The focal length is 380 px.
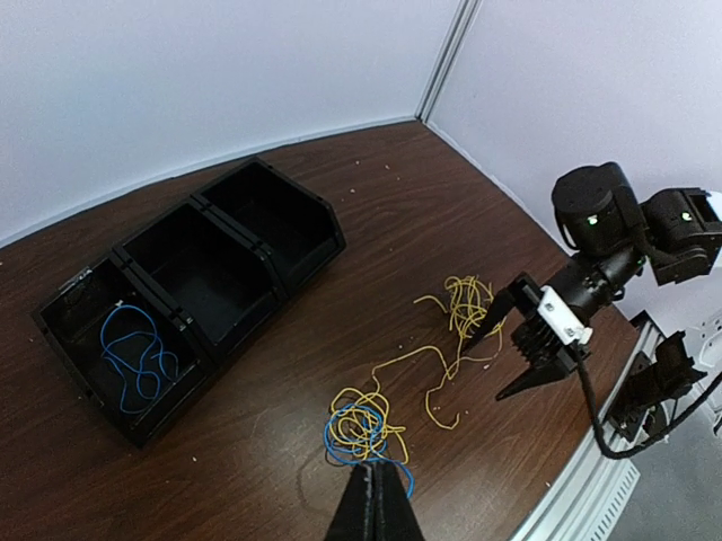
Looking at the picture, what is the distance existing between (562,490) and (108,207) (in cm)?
76.5

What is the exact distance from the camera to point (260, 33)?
1.590ft

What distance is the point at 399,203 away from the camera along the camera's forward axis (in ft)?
2.129

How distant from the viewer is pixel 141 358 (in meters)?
0.371

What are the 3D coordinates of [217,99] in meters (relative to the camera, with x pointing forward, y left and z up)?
(0.531, 0.247, 0.294)

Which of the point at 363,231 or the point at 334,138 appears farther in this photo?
the point at 334,138

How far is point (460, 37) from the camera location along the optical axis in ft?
2.371

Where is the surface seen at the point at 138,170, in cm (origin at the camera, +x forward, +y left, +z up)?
(52.6, 38.1, 18.3)

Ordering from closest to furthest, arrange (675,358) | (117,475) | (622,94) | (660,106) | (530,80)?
(117,475)
(675,358)
(660,106)
(622,94)
(530,80)

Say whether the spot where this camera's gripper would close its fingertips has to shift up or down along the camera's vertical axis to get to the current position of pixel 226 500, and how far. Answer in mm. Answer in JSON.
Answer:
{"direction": "down", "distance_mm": 165}

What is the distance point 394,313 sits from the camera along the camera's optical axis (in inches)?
19.98

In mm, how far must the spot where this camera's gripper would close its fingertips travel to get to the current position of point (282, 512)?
307

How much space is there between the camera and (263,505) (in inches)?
12.81

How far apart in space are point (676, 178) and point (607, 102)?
19.1cm

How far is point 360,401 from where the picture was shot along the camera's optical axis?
0.421 metres

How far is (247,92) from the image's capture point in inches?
22.06

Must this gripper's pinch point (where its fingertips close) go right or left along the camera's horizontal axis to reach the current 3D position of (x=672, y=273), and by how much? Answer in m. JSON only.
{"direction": "right", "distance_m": 0.273}

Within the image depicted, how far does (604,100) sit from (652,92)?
0.100 metres

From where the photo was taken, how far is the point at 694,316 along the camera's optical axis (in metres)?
0.572

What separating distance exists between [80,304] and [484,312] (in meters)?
0.538

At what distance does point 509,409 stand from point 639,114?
564 millimetres

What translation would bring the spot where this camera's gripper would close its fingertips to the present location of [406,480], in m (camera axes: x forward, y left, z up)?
(0.285, -0.039, -0.165)

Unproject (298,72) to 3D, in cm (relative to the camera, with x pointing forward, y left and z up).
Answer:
(59.2, 12.7, 36.9)

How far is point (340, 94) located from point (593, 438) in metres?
0.758

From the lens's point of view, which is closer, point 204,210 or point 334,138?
point 204,210

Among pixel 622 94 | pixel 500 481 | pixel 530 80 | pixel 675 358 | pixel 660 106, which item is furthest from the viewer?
pixel 530 80

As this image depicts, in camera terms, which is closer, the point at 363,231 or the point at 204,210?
the point at 204,210
